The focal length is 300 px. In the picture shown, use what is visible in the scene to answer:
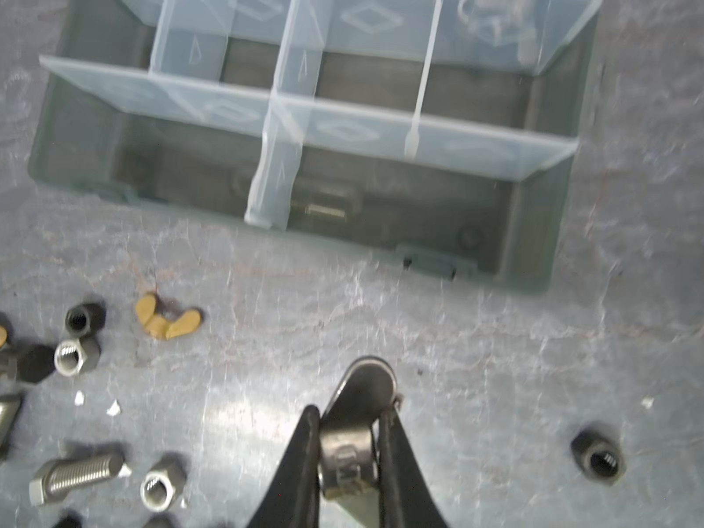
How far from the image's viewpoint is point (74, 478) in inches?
8.03

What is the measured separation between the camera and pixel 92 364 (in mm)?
218

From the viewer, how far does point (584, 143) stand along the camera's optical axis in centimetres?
18.4

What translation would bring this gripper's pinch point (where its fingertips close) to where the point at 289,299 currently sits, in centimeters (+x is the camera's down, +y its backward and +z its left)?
(-2.5, -10.8, 4.0)

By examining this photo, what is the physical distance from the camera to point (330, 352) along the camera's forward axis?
20.0cm

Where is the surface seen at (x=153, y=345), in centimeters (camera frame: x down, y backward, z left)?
(5.5, -21.6, 14.3)

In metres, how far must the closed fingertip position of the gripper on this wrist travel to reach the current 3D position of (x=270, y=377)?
0.123

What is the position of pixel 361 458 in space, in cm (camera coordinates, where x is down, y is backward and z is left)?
(5.1, -8.6, -0.3)

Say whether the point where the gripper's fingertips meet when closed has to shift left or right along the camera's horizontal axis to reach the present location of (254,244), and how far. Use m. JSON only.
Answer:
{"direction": "left", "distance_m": 0.065}

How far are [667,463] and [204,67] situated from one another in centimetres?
36.2

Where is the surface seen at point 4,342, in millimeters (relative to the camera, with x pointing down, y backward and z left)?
(57, -230, 270)

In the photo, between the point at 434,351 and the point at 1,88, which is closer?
the point at 434,351

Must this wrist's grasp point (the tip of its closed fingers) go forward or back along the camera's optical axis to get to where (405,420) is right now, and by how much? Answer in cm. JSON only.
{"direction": "forward", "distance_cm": 9.8}

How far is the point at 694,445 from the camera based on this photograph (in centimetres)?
17.6

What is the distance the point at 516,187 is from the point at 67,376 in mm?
340

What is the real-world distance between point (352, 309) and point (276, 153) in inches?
3.99

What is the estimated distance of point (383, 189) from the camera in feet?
0.640

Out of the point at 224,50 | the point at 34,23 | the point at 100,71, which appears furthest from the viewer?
the point at 34,23

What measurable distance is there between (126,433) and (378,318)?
7.81 inches

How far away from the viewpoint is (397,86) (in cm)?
19.4

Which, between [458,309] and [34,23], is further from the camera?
[34,23]

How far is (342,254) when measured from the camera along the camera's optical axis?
0.656 ft

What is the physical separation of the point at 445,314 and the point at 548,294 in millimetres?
62

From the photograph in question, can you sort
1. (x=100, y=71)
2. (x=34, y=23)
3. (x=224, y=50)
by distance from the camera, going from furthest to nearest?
(x=34, y=23), (x=224, y=50), (x=100, y=71)

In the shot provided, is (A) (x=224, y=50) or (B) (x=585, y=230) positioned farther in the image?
(A) (x=224, y=50)

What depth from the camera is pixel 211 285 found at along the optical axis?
21.1cm

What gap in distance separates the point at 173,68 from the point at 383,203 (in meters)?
0.147
